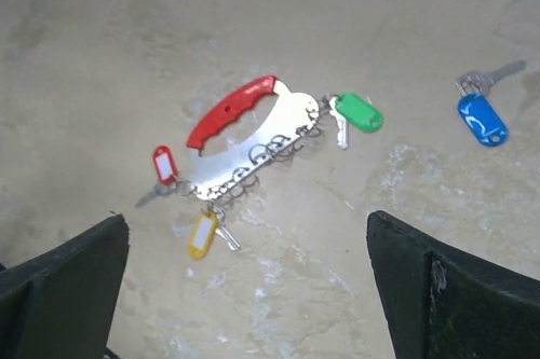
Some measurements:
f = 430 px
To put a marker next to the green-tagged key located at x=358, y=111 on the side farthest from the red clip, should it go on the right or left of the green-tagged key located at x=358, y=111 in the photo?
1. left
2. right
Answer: 2.
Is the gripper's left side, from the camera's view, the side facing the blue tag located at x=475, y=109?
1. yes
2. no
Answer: 2.
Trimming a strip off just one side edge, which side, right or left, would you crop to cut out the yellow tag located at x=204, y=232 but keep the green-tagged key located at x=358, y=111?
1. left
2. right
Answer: 1.
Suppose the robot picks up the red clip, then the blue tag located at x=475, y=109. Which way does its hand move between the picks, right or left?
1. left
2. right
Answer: 2.
